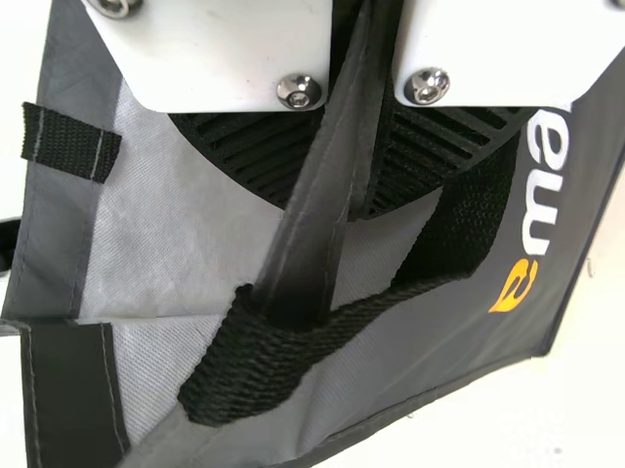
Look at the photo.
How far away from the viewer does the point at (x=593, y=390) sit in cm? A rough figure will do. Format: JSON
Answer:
{"answer_cm": 44}
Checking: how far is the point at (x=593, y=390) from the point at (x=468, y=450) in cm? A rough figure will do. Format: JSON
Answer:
{"answer_cm": 20}
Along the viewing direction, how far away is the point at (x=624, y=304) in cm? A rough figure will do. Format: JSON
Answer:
{"answer_cm": 41}
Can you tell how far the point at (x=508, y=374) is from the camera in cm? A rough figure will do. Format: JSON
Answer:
{"answer_cm": 49}
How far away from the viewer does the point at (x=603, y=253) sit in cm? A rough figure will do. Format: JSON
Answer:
{"answer_cm": 41}
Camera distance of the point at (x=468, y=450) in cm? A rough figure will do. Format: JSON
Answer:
{"answer_cm": 55}
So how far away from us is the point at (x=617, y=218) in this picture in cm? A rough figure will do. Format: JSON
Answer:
{"answer_cm": 40}
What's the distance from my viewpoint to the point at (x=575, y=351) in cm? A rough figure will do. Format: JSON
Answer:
{"answer_cm": 44}
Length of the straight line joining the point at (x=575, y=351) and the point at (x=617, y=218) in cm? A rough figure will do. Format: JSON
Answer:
{"answer_cm": 16}
